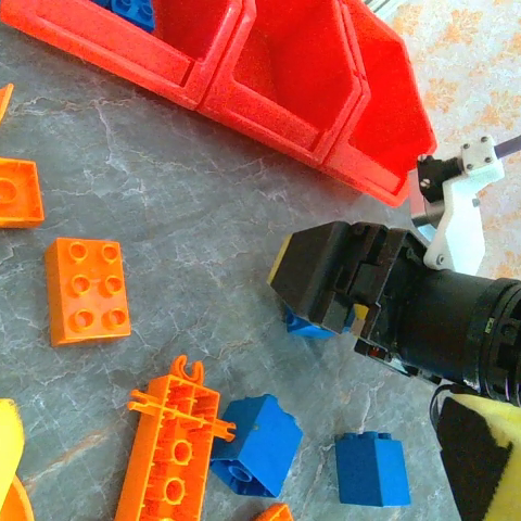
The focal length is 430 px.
### Point the gripper at the tray at (292, 76): going by the camera picture, up or down?
up

### What's the remaining forward stroke to the tray at (292, 76), in centimeters?
35

### Lateral shift needed to align the end effector with the tray at (292, 76), in centimeters? Positive means right.
6

